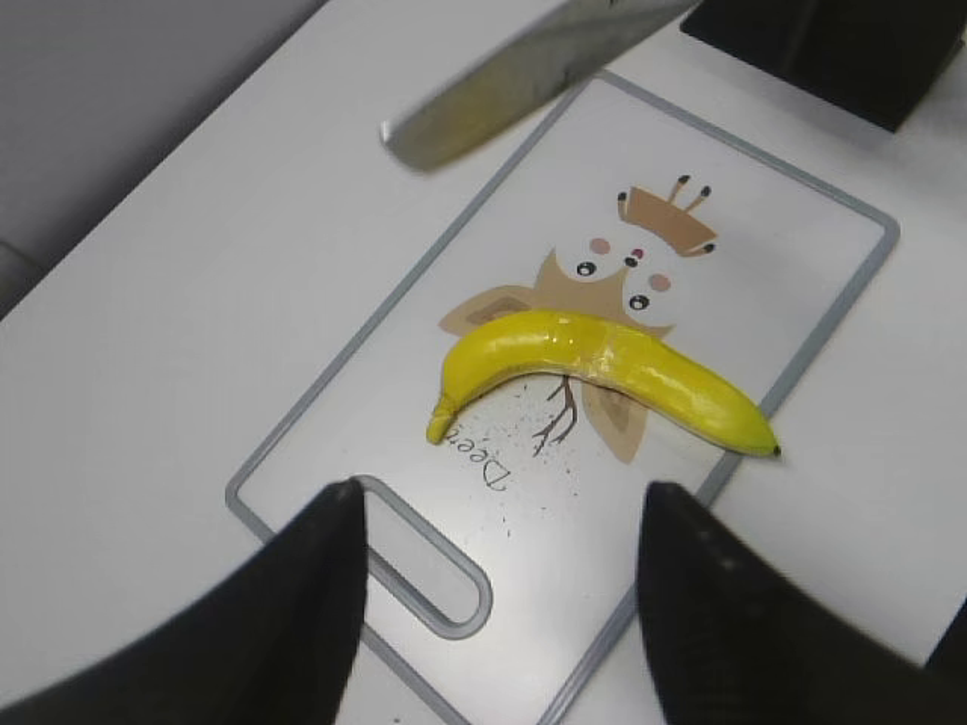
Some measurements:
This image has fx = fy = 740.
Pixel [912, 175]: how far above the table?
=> 0 millimeters
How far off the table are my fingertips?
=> 293 millimeters
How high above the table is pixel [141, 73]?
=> 46 millimeters
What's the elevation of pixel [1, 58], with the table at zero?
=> 119 millimeters
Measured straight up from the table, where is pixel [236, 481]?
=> 0 millimeters
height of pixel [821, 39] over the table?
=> 21 millimeters
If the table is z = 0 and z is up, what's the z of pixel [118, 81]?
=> 54 millimeters
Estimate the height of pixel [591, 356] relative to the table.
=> 33 millimeters
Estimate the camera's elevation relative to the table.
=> 415 millimeters
